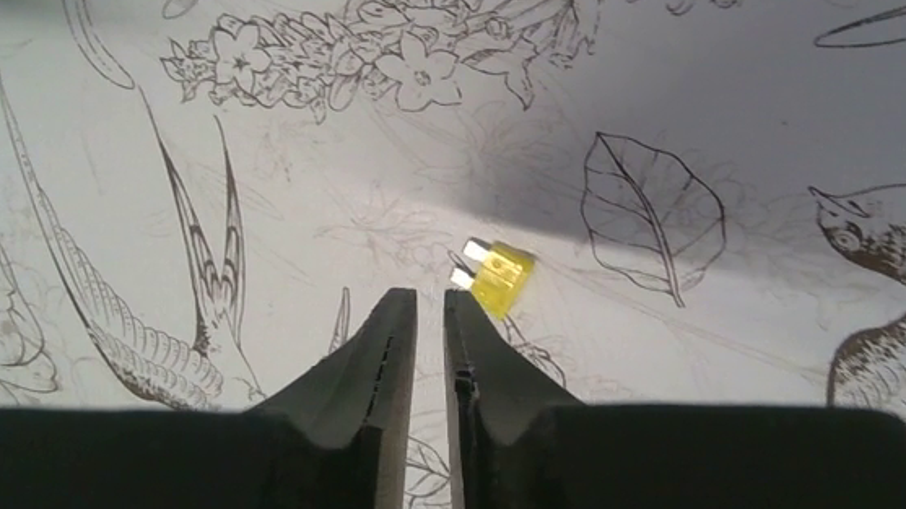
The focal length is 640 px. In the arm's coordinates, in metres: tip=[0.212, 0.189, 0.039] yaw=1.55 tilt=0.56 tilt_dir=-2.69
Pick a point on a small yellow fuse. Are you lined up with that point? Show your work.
Small yellow fuse: at (503, 272)
Going straight down, the gripper lands at: (451, 247)
Gap right in the image: about 0.015 m
Gap up in the image: about -0.006 m
Image right, in the arm's axes = (cos(yaw), sin(yaw)) = (cos(1.55), sin(1.55)) = (0.021, 1.000)
Image up, in the arm's axes = (-sin(yaw), cos(yaw)) = (-1.000, 0.021)
Move = gap right * image right + gap up * image up = 0.015 * (0.021, 1.000) + (-0.006) * (-1.000, 0.021) = (0.006, 0.015) m
Goal = tip + move = (0.212, 0.189) + (0.006, 0.015) = (0.218, 0.204) m
Distance to move = sqrt(0.006^2 + 0.015^2) = 0.016 m
Lined up (within 0.02 m)? 0.016 < 0.02, so yes
